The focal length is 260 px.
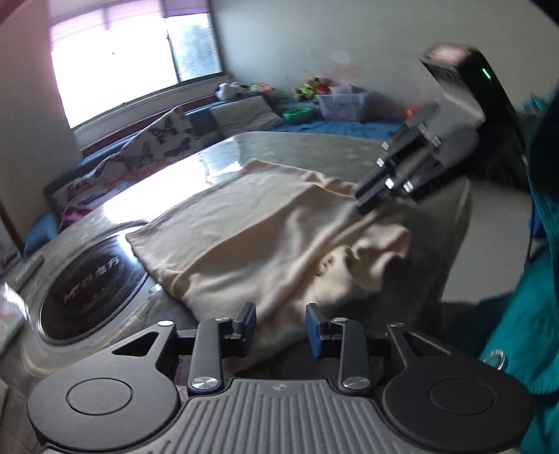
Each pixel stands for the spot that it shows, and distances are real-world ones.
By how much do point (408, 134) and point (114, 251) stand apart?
0.44 m

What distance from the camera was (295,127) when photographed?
6.631 ft

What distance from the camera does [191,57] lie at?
2450 millimetres

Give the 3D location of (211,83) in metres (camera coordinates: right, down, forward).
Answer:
(-0.854, -2.014, 2.678)

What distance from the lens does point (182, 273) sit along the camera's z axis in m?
0.23

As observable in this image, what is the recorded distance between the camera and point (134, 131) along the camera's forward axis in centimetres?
197.1

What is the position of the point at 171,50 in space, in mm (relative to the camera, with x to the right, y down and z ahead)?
(-1296, -2310, 2217)

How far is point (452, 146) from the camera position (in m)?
0.17

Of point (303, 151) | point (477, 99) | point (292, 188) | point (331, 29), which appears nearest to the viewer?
point (477, 99)

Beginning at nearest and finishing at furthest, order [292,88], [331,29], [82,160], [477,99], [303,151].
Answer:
[477,99] < [303,151] < [82,160] < [331,29] < [292,88]

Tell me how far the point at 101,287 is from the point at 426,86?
89.76 inches

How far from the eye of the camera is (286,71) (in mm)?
2307

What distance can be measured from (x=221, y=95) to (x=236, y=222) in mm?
2468

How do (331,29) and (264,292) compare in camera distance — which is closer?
(264,292)

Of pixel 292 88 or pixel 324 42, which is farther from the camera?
pixel 292 88

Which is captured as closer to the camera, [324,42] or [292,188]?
[292,188]

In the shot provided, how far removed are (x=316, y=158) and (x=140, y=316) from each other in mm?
416

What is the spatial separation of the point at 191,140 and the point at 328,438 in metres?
2.19

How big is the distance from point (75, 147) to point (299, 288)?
2.16m

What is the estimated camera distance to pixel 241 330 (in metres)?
0.11

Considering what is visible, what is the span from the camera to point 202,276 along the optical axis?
0.23 metres

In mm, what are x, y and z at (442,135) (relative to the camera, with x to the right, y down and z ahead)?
(149, -102, 190)

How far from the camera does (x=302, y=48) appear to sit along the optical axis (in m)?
2.00
